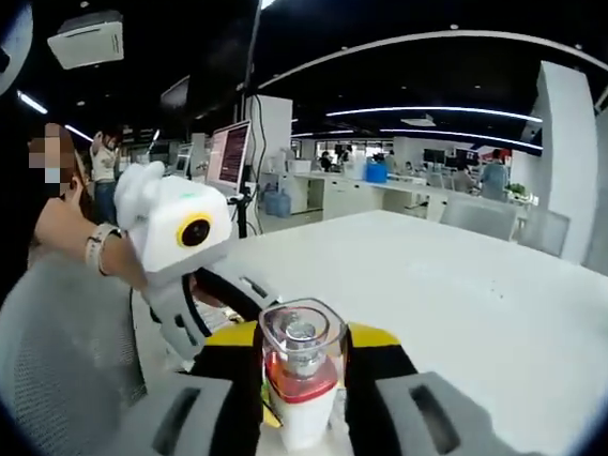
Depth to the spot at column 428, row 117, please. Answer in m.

4.635 m

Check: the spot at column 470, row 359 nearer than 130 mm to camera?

no

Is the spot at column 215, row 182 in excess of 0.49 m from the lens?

yes

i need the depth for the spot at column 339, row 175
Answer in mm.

3329 mm

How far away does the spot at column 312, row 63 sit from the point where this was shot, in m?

2.895 m

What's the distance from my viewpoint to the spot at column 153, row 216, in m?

0.112 m

